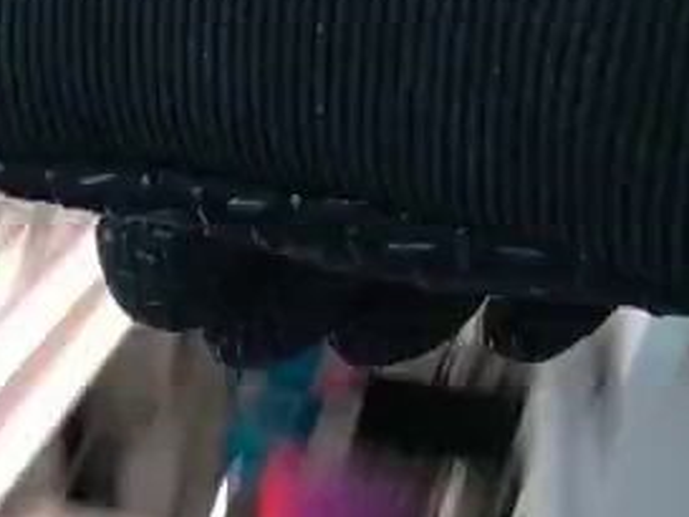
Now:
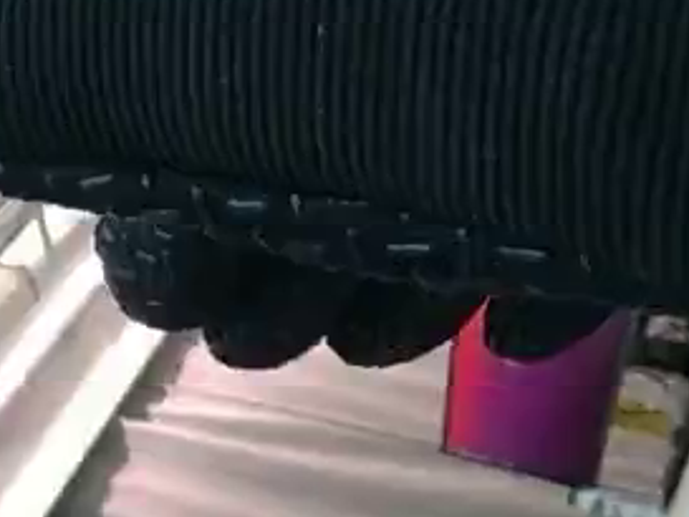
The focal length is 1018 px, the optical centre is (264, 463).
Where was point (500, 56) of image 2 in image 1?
on the gripper
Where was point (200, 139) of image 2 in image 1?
on the gripper
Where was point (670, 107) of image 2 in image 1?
on the gripper
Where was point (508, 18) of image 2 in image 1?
on the gripper
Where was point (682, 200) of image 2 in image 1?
on the gripper
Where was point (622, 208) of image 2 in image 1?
on the gripper
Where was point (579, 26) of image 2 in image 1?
on the gripper
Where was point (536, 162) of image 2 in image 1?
on the gripper
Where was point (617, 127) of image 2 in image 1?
on the gripper
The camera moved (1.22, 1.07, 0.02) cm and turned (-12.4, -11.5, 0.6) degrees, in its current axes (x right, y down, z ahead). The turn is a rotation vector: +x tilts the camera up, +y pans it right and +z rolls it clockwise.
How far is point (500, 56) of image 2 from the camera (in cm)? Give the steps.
Same point in image 1: it moves with the camera, so can't triangulate
Depth by eye ≈ 6.2 cm
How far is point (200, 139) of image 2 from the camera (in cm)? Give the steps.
Same point in image 1: it moves with the camera, so can't triangulate
Depth by eye ≈ 7.1 cm
